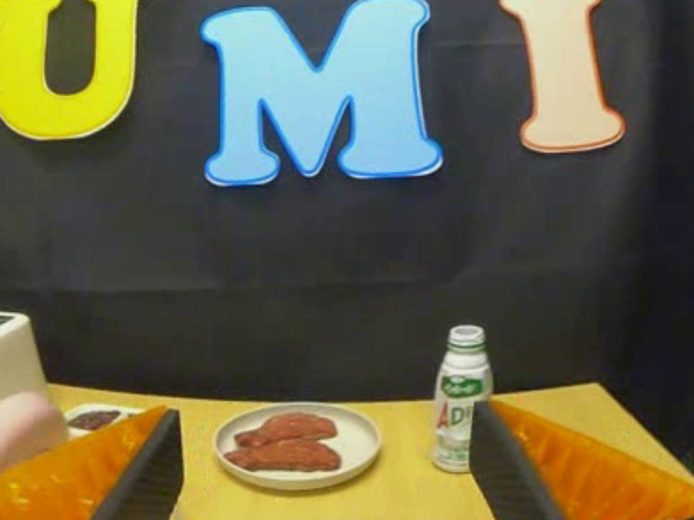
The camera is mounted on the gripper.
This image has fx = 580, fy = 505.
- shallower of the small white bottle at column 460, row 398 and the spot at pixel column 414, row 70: The small white bottle at column 460, row 398
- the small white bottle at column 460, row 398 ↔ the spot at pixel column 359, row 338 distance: 319 millimeters
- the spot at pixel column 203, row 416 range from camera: 801 millimeters
